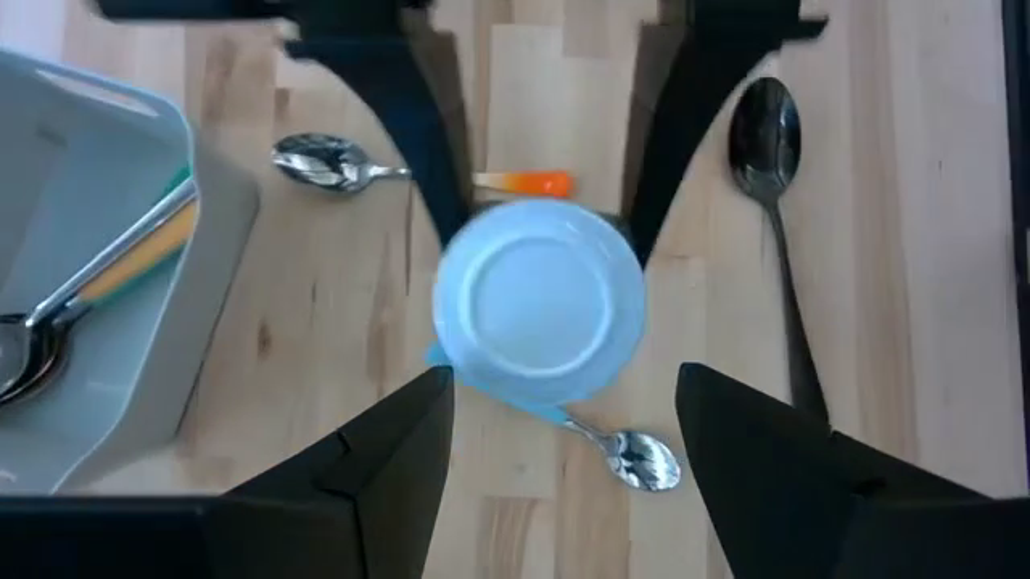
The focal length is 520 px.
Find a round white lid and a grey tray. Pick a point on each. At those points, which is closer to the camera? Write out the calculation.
Round white lid: pixel (539, 309), depth ≈ 10.9 cm
Grey tray: pixel (89, 242), depth ≈ 30.3 cm
Comparison: 10.9 < 30.3
Closer: round white lid
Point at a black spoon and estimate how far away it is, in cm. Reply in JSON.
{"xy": [770, 161], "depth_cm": 29.4}
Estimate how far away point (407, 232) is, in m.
0.309
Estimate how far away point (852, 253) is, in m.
0.309
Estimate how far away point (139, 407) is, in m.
0.253
